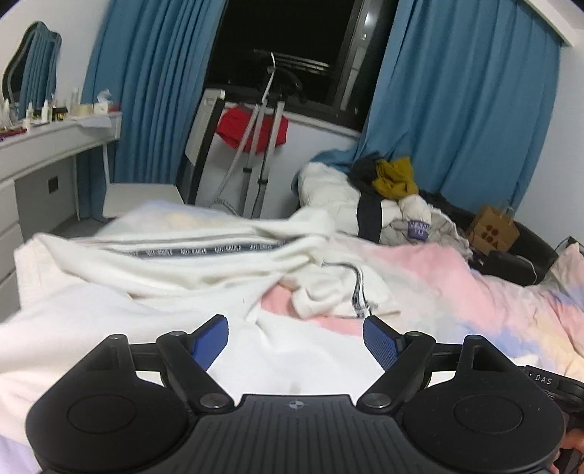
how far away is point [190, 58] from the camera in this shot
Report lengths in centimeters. 135
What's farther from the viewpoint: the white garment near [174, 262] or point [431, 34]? point [431, 34]
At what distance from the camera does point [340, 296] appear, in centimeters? 49
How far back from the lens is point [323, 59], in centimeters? 159
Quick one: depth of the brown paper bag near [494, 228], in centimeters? 150
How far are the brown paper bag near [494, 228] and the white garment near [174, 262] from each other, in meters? 1.88
